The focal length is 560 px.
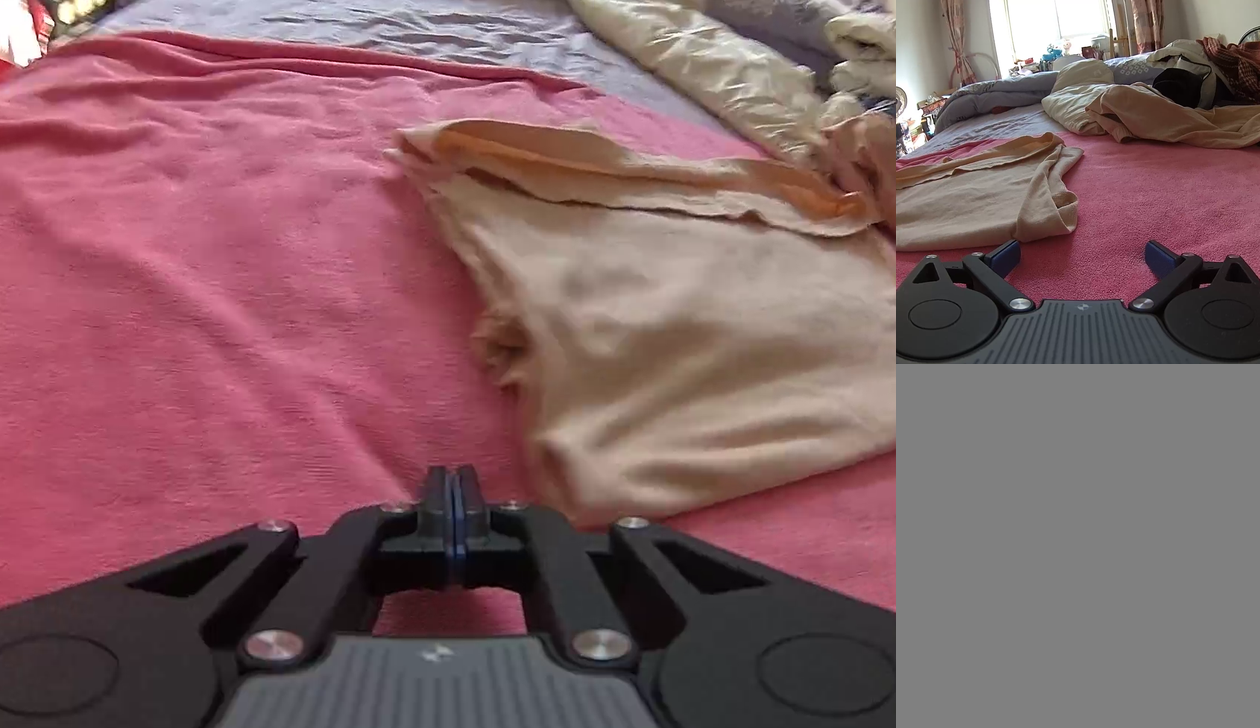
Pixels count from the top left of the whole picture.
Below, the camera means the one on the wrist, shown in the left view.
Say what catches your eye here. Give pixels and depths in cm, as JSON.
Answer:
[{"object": "pink blanket", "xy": [140, 284], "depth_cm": 18.2}, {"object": "lilac sheet", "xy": [319, 17], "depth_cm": 48.6}]

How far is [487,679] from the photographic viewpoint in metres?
0.055

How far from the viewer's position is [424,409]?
0.175 m

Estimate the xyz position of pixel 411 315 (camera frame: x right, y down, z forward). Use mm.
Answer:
(-13, -17, 203)

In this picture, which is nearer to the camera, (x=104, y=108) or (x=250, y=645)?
(x=250, y=645)

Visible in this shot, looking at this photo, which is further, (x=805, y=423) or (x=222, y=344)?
(x=805, y=423)

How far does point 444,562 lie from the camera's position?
9.9 cm

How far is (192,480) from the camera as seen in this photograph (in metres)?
0.140

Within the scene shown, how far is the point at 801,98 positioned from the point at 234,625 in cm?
74.2

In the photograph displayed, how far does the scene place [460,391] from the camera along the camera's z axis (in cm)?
18.3

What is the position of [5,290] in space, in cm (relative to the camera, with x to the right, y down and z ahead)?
(-17.3, -2.8, 16.6)

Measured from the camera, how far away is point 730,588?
7.4 cm

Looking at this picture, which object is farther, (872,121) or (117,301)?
(872,121)

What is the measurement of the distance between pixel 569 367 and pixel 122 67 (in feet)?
1.251

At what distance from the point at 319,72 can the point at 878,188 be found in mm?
550

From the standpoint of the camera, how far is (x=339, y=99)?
331 mm

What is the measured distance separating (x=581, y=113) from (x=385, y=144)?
0.638 ft

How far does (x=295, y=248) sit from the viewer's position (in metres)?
0.216
